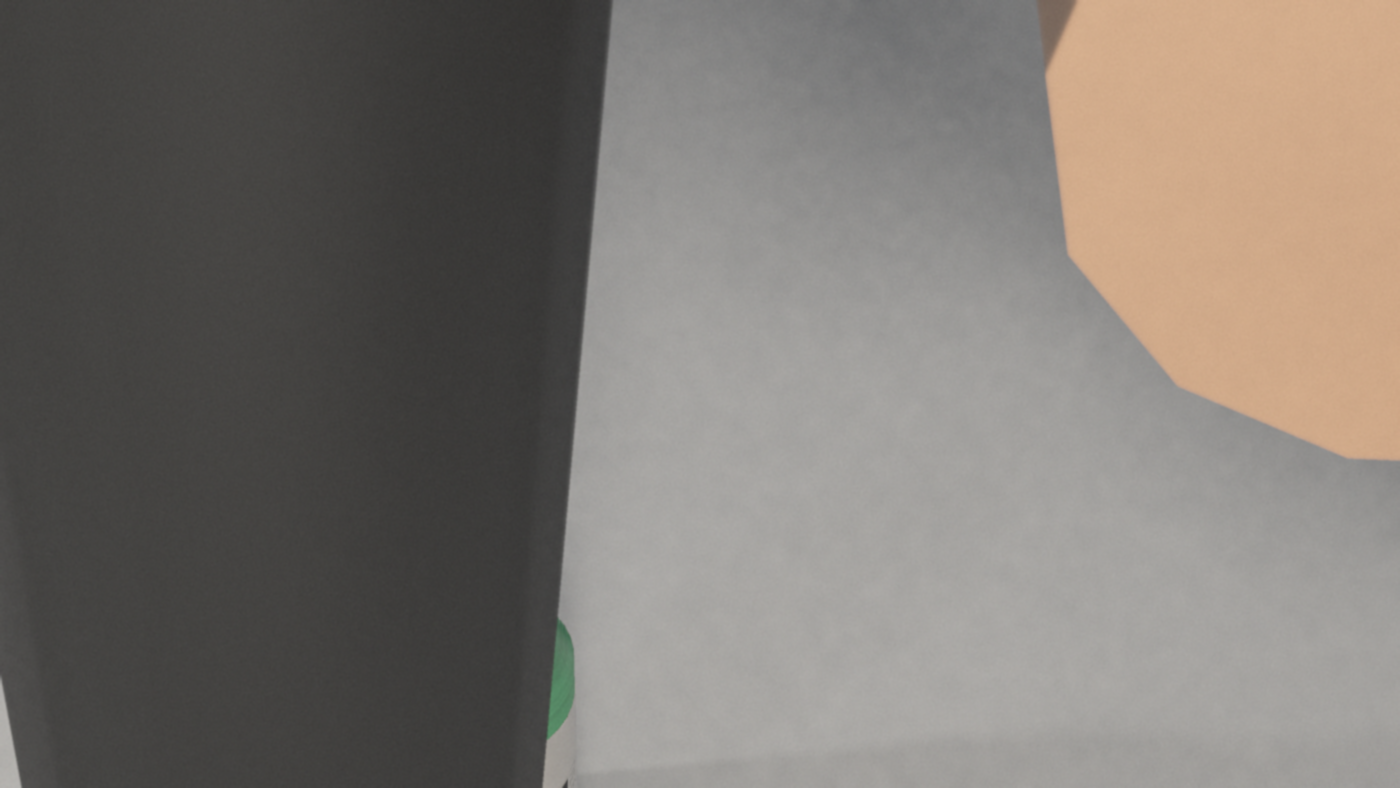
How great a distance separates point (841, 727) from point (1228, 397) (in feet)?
1.501

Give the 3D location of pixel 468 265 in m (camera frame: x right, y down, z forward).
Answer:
(-0.026, -0.014, 0.242)

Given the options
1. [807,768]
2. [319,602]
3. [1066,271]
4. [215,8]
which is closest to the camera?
[215,8]

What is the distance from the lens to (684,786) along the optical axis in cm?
67.6

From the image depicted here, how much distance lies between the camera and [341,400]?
0.245 meters

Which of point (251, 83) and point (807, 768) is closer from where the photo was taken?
point (251, 83)

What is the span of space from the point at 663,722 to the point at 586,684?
0.029 m

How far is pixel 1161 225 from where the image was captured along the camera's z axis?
0.232m

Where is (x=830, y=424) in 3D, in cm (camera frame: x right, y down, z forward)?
(4.8, 1.1, 79.5)

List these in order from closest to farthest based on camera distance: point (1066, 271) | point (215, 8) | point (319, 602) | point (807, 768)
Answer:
point (215, 8), point (319, 602), point (807, 768), point (1066, 271)

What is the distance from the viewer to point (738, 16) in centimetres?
98.6

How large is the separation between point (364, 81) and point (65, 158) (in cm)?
3.2

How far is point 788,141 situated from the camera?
3.014 ft

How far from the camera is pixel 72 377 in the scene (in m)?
0.243

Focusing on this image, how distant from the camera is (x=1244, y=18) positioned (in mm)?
214

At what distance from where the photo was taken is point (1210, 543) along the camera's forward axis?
29.77 inches

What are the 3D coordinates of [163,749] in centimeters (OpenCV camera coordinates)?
(-7.1, 4.7, 28.6)

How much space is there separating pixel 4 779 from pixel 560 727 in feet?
0.639

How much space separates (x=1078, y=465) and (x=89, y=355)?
58.1 cm

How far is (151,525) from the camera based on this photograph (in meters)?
0.256

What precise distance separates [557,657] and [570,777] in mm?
49

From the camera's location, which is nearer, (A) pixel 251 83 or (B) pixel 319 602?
(A) pixel 251 83
